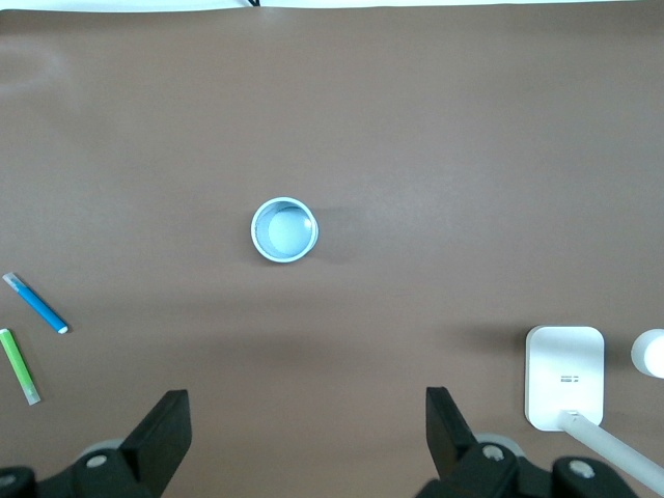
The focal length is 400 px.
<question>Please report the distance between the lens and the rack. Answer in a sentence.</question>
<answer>I don't see a rack.</answer>
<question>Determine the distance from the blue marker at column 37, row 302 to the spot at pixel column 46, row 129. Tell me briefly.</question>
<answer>Best guess: 28.2 centimeters.</answer>
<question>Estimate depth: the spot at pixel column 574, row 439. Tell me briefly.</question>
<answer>Maybe 64.8 centimeters.</answer>
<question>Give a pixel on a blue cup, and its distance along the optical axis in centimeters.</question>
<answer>column 284, row 229, 63.9 centimeters</answer>
